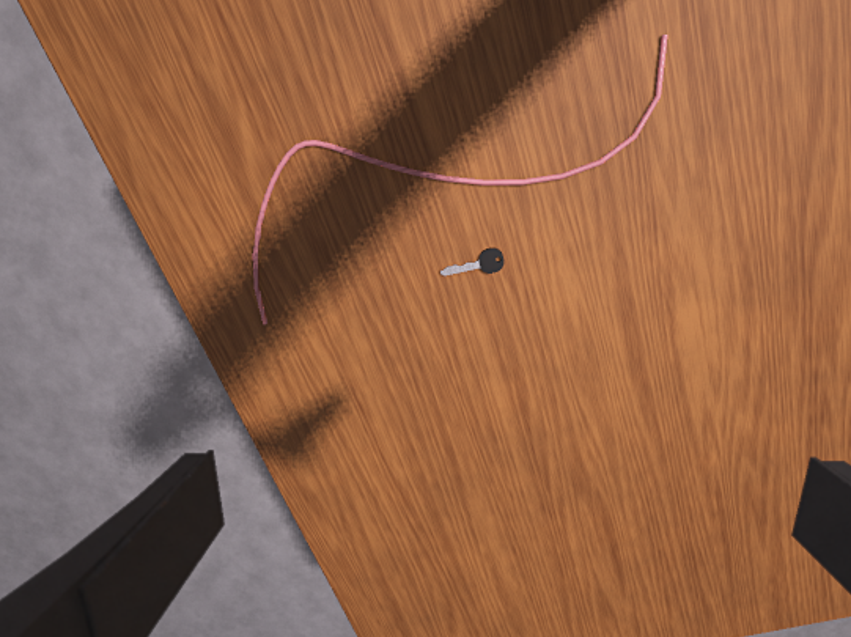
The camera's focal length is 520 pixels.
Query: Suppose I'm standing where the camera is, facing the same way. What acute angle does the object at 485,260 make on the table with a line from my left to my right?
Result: About 13°
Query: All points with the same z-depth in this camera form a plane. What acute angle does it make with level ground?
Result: About 18°
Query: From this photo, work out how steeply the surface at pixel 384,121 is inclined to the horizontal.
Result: About 0°
